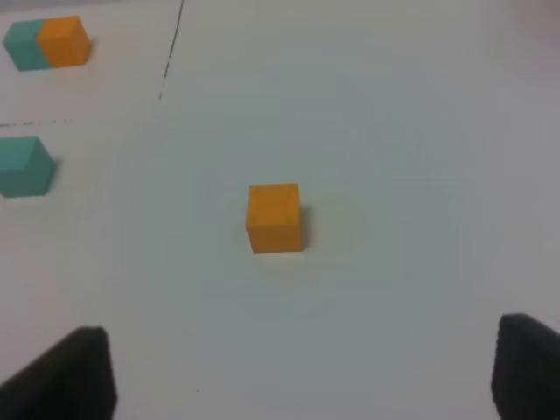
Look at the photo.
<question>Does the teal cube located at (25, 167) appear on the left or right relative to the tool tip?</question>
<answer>Going by the photo, left.</answer>
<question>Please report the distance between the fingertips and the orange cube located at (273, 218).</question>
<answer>11.3 in away.</answer>
